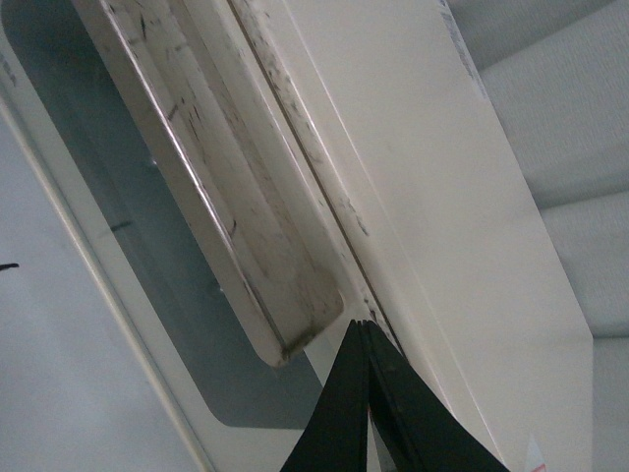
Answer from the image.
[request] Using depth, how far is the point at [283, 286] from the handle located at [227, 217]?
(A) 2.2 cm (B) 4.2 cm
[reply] A
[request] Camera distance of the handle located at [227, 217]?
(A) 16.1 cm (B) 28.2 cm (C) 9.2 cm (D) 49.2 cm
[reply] C
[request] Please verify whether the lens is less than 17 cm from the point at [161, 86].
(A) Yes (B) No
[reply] A
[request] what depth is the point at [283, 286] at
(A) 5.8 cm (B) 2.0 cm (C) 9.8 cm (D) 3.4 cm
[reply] C
